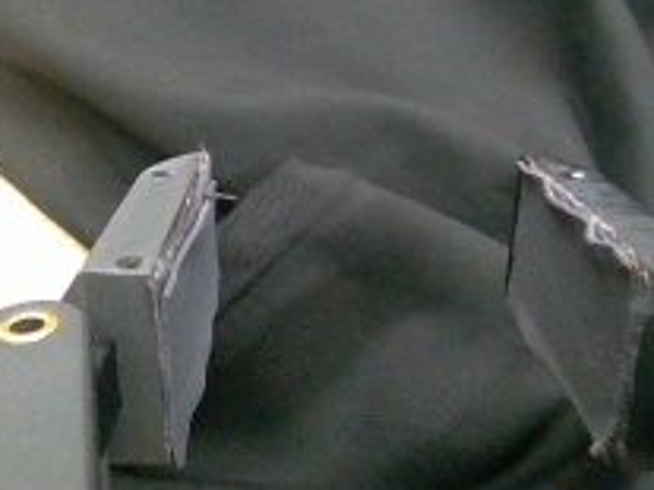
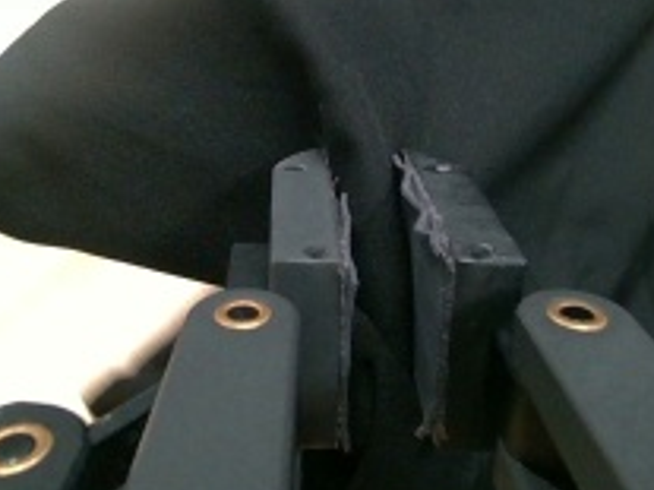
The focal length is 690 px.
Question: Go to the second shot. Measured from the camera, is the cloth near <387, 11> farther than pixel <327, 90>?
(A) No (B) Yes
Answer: B

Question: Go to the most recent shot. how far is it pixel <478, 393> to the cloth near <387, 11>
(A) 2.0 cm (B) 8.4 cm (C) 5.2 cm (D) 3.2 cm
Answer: B

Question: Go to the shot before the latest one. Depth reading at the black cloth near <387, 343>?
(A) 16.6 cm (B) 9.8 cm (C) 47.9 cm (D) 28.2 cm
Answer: A

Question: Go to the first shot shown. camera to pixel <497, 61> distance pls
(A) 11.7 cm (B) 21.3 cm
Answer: B

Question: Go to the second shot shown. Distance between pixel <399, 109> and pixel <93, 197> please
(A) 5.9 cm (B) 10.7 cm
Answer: A

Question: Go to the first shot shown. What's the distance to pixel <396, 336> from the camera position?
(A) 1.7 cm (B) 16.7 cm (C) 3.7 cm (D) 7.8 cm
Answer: B

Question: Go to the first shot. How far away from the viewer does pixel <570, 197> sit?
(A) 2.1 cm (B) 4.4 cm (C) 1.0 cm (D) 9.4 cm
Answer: D

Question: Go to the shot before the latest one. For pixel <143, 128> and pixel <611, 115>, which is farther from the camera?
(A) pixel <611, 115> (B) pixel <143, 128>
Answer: A

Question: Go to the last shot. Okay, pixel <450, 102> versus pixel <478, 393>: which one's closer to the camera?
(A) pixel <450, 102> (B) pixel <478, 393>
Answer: B

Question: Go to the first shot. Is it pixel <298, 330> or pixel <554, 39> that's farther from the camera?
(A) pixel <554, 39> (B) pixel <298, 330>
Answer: A

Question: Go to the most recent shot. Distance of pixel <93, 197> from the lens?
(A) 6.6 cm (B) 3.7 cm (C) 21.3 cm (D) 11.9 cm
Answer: D

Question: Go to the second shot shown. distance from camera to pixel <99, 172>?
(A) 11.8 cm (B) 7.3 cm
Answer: A

